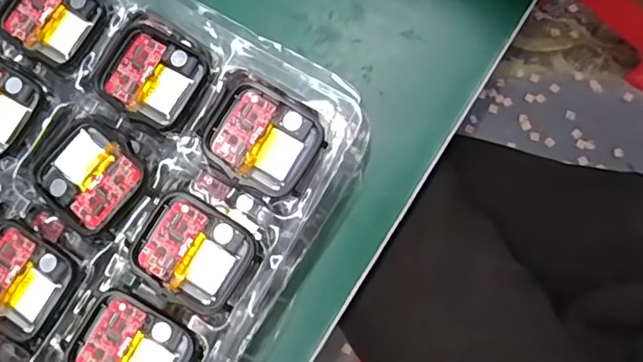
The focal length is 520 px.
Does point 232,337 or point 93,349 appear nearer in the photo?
point 93,349

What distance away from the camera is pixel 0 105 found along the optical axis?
8.22 inches

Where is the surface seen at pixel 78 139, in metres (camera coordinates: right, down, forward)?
(-0.102, -0.017, 0.209)

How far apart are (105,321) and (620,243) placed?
366mm

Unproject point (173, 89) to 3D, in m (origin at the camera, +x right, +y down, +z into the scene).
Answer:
(-0.063, -0.039, 0.213)

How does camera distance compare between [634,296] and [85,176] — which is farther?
[634,296]

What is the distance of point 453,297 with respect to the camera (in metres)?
0.371

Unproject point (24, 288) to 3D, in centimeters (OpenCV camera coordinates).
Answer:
(-12.0, 4.3, 20.3)

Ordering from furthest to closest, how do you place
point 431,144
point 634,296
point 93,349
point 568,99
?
point 568,99 → point 634,296 → point 431,144 → point 93,349

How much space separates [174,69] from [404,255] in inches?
8.25

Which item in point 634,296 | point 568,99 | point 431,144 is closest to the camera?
point 431,144

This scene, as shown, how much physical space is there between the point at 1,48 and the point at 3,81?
1.5 cm

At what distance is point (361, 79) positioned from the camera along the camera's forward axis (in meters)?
0.285

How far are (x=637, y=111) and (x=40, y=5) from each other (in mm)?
1142

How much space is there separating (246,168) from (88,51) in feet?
0.284

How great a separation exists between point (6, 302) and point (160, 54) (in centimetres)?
11.9

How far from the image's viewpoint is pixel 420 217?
36.8cm

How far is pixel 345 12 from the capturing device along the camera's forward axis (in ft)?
0.949

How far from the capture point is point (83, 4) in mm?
213

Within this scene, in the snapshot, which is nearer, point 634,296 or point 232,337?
point 232,337

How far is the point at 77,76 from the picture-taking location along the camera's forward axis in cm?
21.1

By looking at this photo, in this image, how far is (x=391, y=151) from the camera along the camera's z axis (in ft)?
0.936

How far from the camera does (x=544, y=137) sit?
1.059 metres
